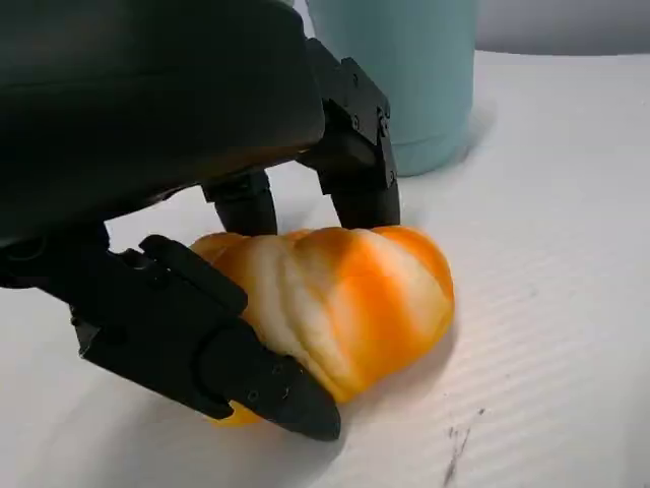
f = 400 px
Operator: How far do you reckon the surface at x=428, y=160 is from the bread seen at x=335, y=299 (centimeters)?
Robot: About 11.9 cm apart.
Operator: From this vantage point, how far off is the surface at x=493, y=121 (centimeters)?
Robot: I'd say 23.3 cm.
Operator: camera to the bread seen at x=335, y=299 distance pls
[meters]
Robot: Around 0.113 m.
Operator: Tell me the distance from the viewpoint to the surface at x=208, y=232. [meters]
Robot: It's roughly 0.217 m from the lens.
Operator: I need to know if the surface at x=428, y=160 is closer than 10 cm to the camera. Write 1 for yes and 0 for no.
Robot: 0
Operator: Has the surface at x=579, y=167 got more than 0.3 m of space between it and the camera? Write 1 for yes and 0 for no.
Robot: 0
